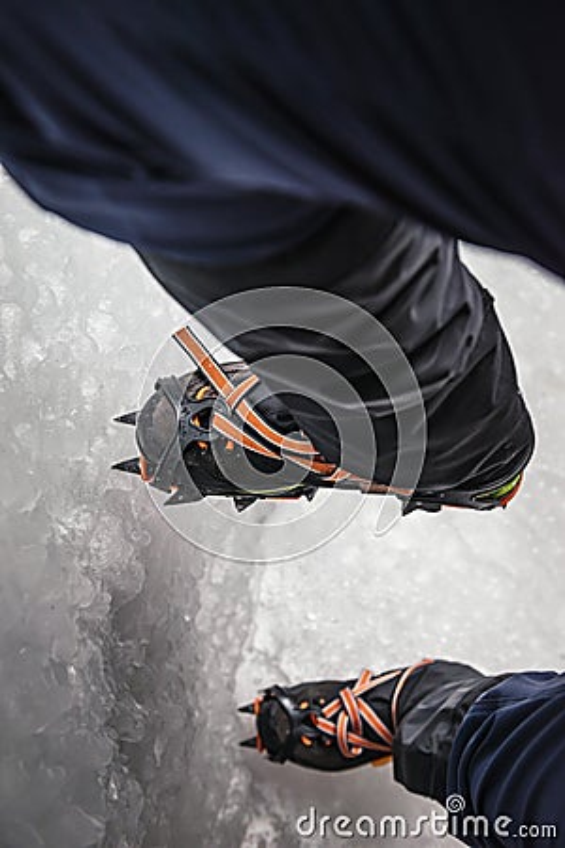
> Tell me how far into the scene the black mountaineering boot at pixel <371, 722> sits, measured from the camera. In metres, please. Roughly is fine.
1.7
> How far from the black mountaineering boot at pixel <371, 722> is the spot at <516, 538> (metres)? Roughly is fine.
0.3
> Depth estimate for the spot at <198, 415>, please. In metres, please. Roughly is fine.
1.6
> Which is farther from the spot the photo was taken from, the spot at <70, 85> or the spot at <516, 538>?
spot at <516, 538>
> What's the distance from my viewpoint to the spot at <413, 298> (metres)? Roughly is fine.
1.2
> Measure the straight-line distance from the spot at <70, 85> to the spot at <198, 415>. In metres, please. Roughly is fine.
0.7
